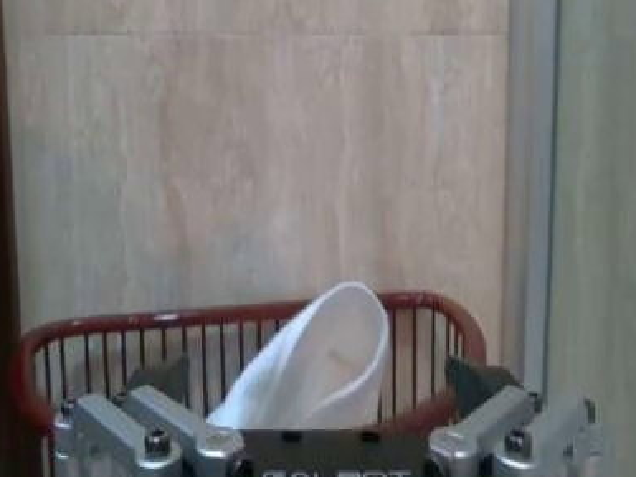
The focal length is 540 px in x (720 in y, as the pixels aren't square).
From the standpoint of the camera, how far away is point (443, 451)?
0.137 m

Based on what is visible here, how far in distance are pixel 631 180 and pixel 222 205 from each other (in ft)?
1.387

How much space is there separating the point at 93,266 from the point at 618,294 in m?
0.534

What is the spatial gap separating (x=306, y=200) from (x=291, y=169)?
2.7 cm

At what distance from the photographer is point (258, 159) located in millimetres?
505

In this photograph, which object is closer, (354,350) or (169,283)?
(354,350)

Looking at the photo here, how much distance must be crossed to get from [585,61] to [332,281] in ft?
0.977

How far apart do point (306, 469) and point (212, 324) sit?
0.374 meters

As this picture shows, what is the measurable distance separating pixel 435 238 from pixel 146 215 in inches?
11.09

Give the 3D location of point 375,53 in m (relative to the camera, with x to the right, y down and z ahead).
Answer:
(0.055, -0.134, 0.512)

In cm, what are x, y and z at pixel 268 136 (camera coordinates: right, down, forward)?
(-4.7, -7.3, 50.4)

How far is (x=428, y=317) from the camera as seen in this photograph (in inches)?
20.72

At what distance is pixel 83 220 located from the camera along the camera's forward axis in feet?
1.593

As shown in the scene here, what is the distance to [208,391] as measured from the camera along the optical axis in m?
0.505

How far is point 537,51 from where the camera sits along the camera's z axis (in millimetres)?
497

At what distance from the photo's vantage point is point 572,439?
0.155m

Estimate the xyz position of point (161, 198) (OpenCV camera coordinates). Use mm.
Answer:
(-147, -28, 494)

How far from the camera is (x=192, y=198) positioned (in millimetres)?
499

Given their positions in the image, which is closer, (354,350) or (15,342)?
(354,350)

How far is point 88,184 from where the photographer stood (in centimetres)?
48.3
